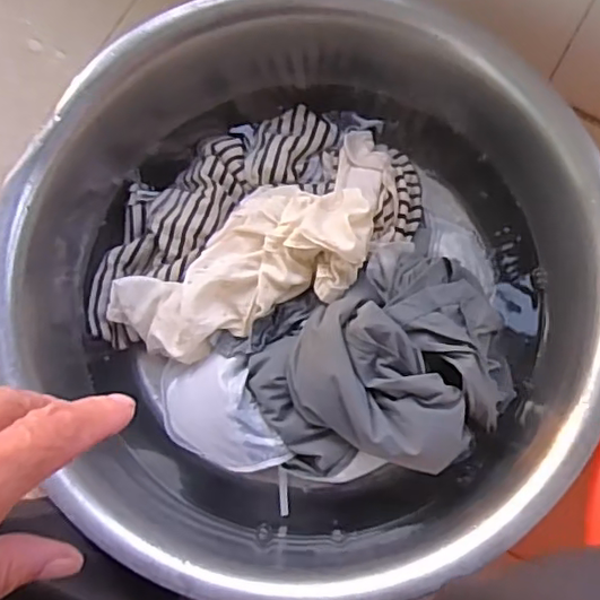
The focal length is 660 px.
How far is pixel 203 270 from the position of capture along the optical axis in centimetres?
66.4

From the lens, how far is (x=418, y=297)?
24.30 inches

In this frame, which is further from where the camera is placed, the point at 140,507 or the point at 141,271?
the point at 141,271

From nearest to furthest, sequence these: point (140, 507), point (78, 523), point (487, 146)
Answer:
point (78, 523)
point (140, 507)
point (487, 146)

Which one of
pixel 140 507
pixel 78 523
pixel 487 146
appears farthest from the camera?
pixel 487 146

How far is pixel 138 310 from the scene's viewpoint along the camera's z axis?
68.0 centimetres

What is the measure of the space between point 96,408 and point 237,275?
40.0 cm

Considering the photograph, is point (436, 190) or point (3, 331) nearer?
point (3, 331)

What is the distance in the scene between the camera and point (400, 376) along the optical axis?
1.910 ft

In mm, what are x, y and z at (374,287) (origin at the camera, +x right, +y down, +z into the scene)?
(73, -12, 644)

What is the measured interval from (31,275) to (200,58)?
32.6 cm

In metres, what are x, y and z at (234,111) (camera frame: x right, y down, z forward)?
(-0.077, -0.224, 0.794)

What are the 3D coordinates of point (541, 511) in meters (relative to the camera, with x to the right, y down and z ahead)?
(0.201, 0.176, 0.538)

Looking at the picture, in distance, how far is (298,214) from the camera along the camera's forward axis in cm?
64.2

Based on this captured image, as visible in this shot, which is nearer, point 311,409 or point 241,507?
point 311,409

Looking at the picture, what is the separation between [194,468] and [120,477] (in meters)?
0.10

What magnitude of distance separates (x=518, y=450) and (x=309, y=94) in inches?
17.62

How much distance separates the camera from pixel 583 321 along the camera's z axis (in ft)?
1.96

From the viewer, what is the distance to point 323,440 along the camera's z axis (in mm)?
621

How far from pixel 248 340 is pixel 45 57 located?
1.590ft

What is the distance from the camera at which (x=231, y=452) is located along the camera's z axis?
24.88 inches

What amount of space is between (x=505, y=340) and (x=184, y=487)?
36.9 cm

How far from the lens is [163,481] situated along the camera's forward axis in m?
0.68
